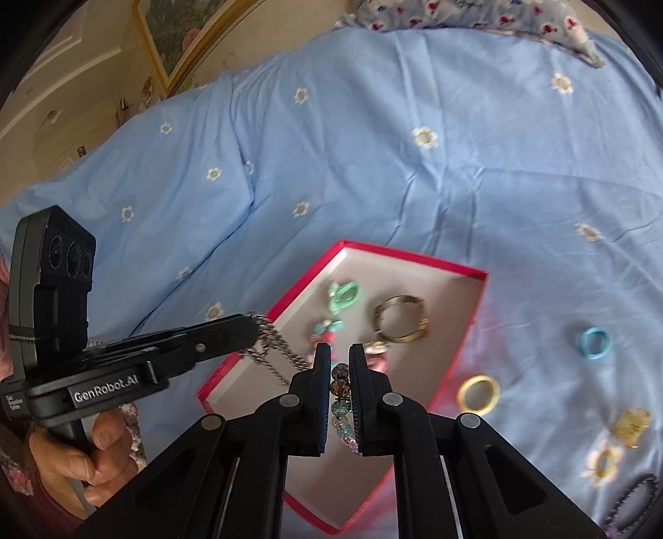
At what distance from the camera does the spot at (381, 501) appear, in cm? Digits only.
14.2
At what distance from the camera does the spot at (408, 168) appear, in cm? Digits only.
42.8
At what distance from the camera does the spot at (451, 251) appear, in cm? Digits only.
33.2
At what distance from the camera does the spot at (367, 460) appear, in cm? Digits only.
17.1
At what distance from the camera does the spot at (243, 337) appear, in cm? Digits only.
14.2
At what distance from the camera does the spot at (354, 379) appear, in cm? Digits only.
9.3
